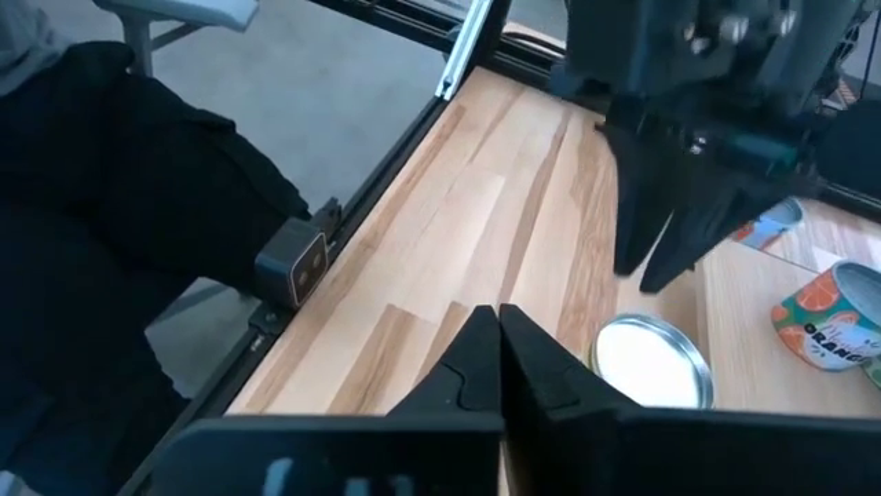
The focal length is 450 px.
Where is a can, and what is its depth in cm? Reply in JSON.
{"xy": [828, 317], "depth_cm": 31.6}
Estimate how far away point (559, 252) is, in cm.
42.2
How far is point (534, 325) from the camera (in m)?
0.093
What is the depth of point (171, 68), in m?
1.828
